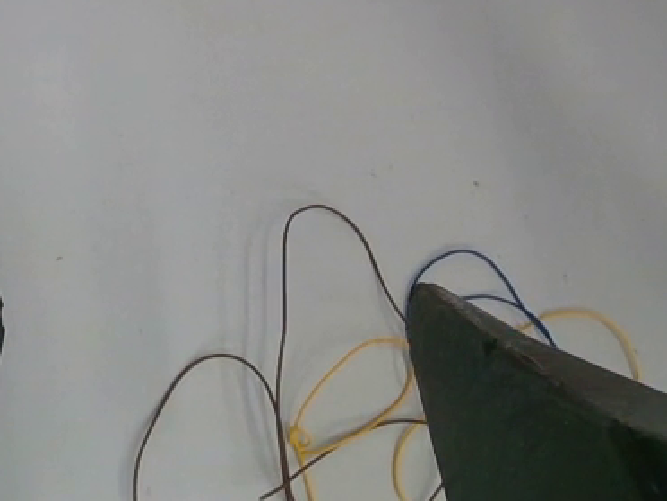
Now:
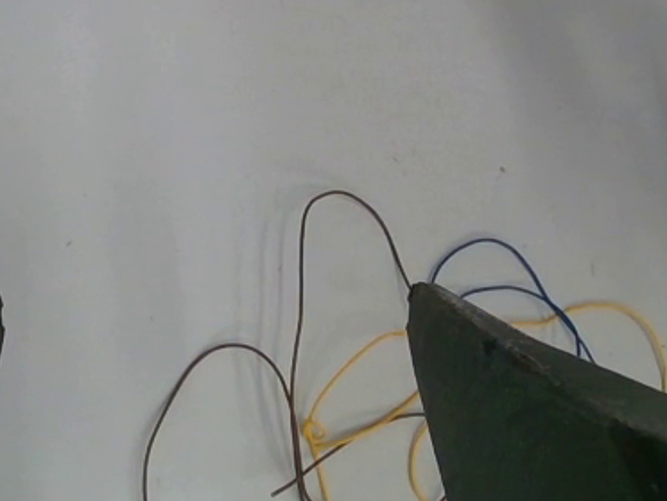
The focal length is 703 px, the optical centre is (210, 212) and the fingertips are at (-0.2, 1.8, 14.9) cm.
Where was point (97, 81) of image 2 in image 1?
[81, 101]
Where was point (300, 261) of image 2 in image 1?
[283, 273]
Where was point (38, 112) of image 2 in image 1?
[24, 130]
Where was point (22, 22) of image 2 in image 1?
[7, 43]
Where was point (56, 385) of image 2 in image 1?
[46, 396]
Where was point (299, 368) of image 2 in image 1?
[284, 377]
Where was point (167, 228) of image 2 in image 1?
[153, 243]
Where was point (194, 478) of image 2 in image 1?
[184, 486]
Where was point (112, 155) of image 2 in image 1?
[96, 172]
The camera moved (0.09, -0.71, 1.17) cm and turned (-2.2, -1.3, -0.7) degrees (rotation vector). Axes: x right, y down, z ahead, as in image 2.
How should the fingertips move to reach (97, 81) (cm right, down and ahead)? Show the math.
In image 1: (81, 101)
Lens distortion: small
Without the rotation = (81, 101) rotated by (2.2, 1.3, 0.7) degrees = (98, 72)
Disparity in y = 72 - 81 = -9 px, too small to triangulate
Estimated depth ~ 36.8 cm
Right of the camera = (x - centre x) * depth / focal length = (97 - 210) * 36.8 / 703 = -5.9 cm
Down from the camera = (y - centre y) * depth / focal length = (81 - 212) * 36.8 / 703 = -6.9 cm
From the fingertips = (right, down, depth) - fingertips = (-5.9, -6.9, 36.8) - (-0.2, 1.8, 14.9) = (-5.7, -8.7, 21.9) cm
Between the fingers? no
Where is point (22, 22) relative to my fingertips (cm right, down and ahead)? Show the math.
In image 1: (7, 43)
Lens distortion: small
Without the rotation = (7, 43) rotated by (2.2, 1.3, 0.7) degrees = (24, 13)
Disparity in y = 13 - 22 = -9 px, too small to triangulate
Estimated depth ~ 36.4 cm
Right of the camera = (x - centre x) * depth / focal length = (22 - 210) * 36.4 / 703 = -9.7 cm
Down from the camera = (y - centre y) * depth / focal length = (22 - 212) * 36.4 / 703 = -9.8 cm
From the fingertips = (right, down, depth) - fingertips = (-9.7, -9.8, 36.4) - (-0.2, 1.8, 14.9) = (-9.5, -11.6, 21.5) cm
Between the fingers? no
